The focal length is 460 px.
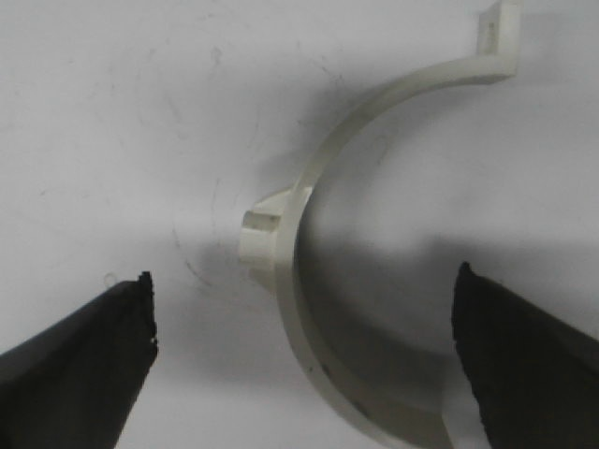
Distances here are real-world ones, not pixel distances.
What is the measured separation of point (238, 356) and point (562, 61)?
0.470ft

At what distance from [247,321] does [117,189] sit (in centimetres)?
6.4

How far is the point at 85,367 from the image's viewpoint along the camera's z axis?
0.268 feet

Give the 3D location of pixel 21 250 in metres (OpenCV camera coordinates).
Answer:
(-0.098, 0.016, 0.164)

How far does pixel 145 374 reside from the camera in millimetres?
108

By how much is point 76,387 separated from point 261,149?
0.09 m

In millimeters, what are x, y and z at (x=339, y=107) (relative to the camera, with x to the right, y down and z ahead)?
(13, -32, 150)

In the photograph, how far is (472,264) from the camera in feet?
0.50

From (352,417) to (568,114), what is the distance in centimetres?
11.7

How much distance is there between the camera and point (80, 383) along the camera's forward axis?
8.0 cm

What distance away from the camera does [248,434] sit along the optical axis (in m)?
0.16

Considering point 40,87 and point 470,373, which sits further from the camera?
point 40,87

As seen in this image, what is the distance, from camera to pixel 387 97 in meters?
0.15

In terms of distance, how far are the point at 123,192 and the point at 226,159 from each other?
3.8cm

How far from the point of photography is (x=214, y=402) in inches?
6.44

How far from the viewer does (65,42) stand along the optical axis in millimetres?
155

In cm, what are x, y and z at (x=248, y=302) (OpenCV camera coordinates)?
(-1.8, 3.4, 15.9)

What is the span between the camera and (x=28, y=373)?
0.222 ft

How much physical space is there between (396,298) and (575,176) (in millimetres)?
69
